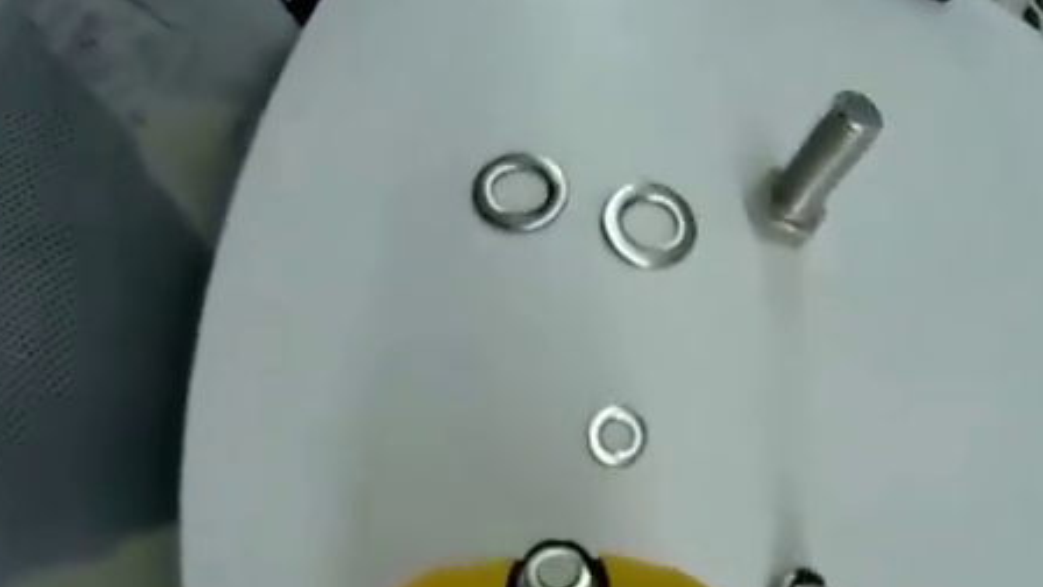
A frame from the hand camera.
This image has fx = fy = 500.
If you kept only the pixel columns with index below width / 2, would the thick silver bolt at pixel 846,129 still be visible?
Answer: no
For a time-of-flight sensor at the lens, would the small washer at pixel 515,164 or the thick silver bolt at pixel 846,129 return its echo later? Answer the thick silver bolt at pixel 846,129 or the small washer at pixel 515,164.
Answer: the small washer
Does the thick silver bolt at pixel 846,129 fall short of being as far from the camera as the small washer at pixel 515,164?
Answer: yes
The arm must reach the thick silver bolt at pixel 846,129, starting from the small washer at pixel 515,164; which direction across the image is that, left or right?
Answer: right
